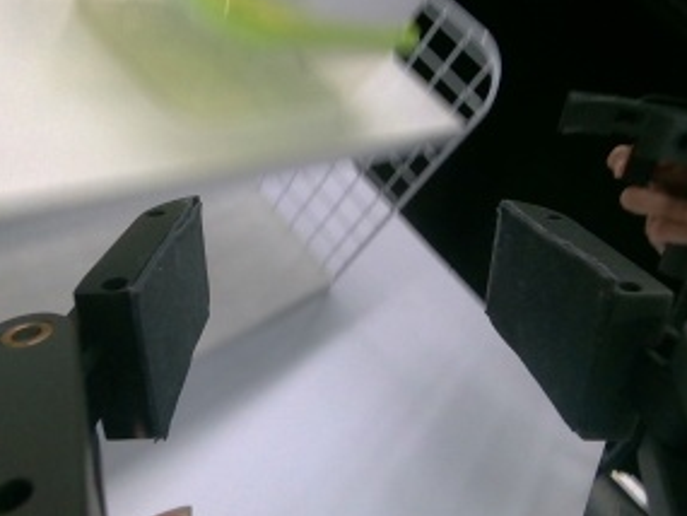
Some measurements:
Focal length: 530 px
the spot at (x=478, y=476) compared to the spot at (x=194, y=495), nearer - The spot at (x=194, y=495)
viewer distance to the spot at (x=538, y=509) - 47.0 centimetres
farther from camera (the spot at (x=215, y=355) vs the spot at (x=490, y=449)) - The spot at (x=490, y=449)
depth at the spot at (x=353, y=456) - 39.6 centimetres
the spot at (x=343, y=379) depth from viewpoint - 44.0 centimetres
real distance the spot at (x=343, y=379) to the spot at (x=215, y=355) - 11.4 centimetres
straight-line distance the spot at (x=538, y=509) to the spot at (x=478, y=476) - 6.8 centimetres
